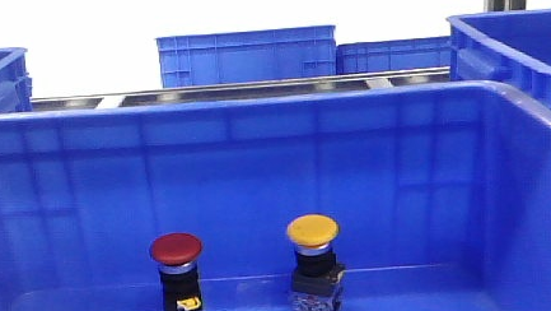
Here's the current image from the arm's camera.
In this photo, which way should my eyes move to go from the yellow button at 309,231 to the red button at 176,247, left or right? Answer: left
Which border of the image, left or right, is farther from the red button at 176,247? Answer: right
